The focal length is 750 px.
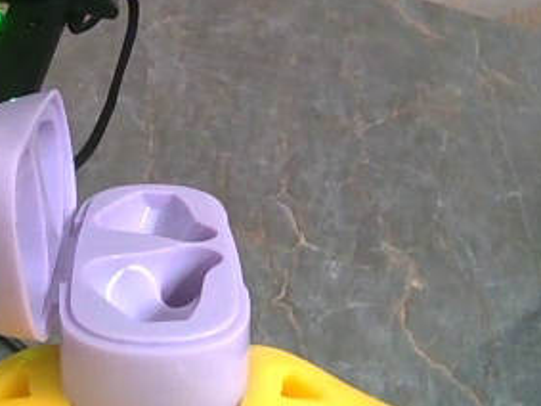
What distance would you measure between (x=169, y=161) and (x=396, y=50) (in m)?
0.239

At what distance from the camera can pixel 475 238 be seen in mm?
483

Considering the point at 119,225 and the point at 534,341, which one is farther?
the point at 534,341

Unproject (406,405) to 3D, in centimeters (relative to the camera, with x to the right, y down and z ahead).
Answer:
(6.3, 9.6, 39.1)

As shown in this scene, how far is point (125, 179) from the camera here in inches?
17.95

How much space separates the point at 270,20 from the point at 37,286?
1.856 feet

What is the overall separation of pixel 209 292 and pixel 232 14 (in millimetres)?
557

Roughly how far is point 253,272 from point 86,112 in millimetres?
163

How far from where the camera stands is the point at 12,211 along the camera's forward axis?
0.068 metres

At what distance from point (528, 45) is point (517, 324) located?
12.13 inches

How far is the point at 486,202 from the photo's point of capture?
509 mm

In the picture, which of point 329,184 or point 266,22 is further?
point 266,22

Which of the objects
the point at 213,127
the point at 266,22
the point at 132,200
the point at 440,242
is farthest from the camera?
the point at 266,22

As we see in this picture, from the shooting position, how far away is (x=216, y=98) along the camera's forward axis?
20.87 inches

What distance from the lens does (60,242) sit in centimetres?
9.0

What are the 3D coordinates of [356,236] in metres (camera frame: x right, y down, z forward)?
(0.049, 0.019, 0.463)

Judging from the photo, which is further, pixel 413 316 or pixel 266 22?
pixel 266 22

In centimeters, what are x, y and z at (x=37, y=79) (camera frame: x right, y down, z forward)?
(-8.2, -4.3, 25.5)

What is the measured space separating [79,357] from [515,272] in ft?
1.403

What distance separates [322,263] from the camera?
443mm

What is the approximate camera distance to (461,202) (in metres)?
0.503

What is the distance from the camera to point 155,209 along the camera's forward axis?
0.104m

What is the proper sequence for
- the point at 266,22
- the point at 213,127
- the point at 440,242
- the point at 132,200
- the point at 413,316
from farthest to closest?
the point at 266,22 > the point at 213,127 > the point at 440,242 > the point at 413,316 > the point at 132,200
